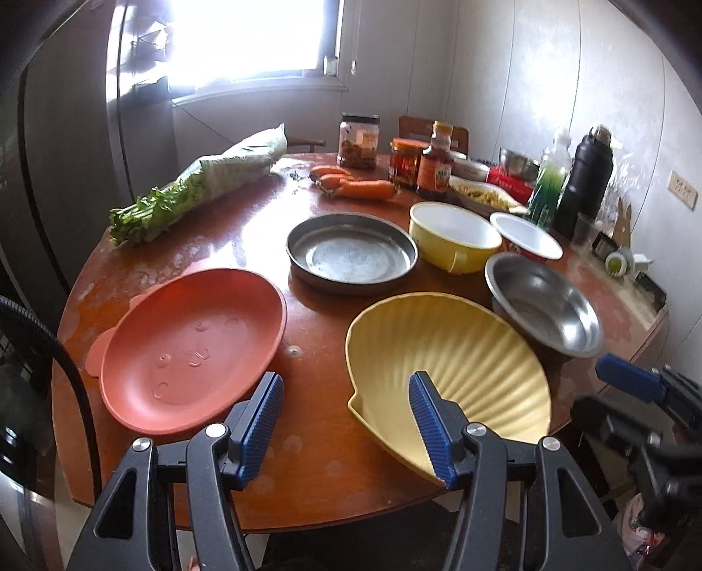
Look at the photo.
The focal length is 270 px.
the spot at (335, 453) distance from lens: 14 centimeters
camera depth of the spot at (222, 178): 37 centimeters
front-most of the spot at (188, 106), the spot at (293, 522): the spot at (293, 522)
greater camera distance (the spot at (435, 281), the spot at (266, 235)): the spot at (266, 235)
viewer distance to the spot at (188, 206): 33 centimeters
